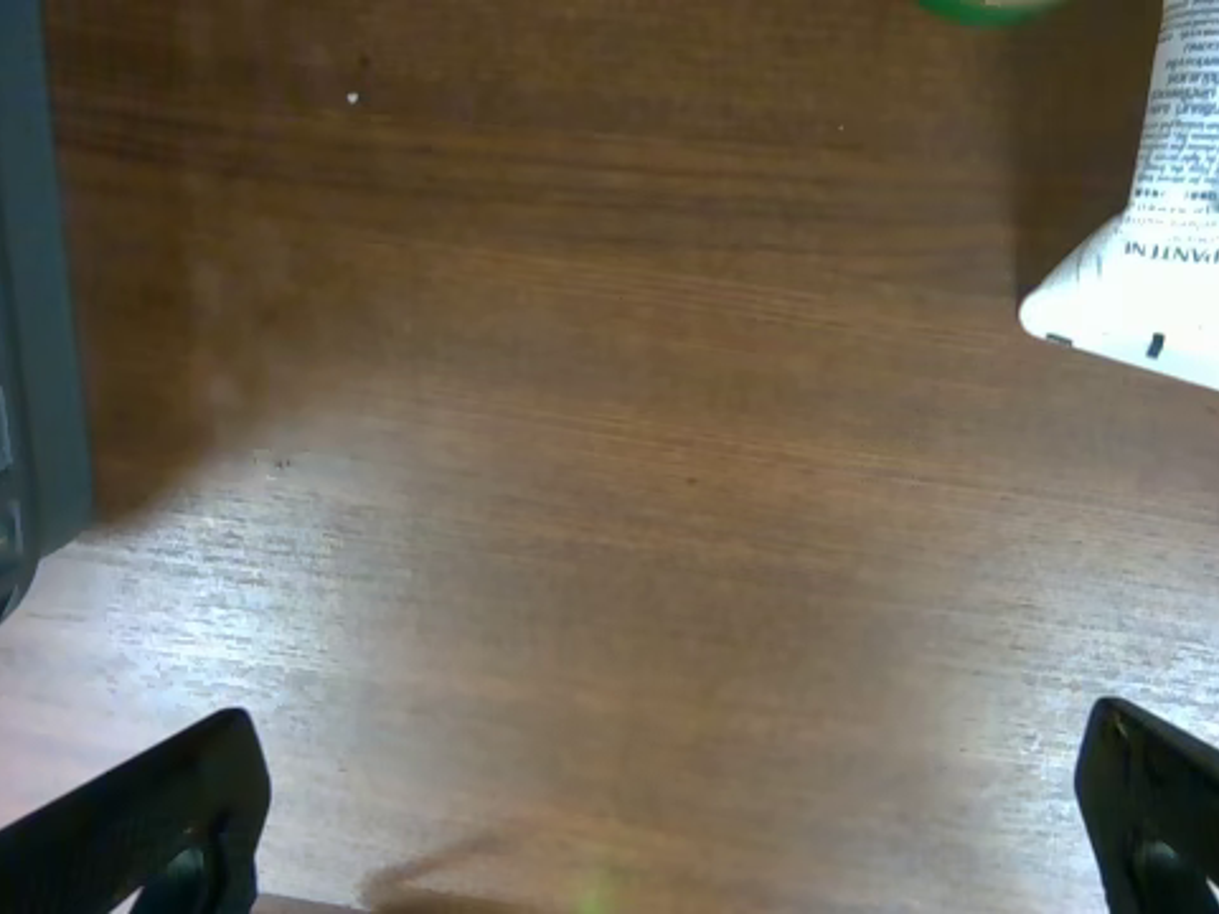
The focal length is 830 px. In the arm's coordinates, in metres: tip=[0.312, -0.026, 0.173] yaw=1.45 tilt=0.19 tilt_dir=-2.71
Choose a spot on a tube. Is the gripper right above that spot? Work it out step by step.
Tube: pixel (1179, 293)
Where the gripper would land: (731, 399)
Gap right in the picture ~ 0.112 m
Gap up in the picture ~ 0.042 m
Picture right, in the arm's axes = (cos(yaw), sin(yaw)) = (cos(1.45), sin(1.45)) = (0.121, 0.993)
Picture up, in the arm's axes = (-sin(yaw), cos(yaw)) = (-0.993, 0.121)
Move = gap right * picture right + gap up * picture up = 0.112 * (0.121, 0.993) + 0.042 * (-0.993, 0.121) = (-0.028, 0.116) m
Target = tip + move = (0.312, -0.026) + (-0.028, 0.116) = (0.284, 0.090) m
Distance to move = sqrt((-0.028)**2 + 0.116**2) = 0.119 m
Lined up (within 0.02 m)? 0.119 >= 0.02, so no
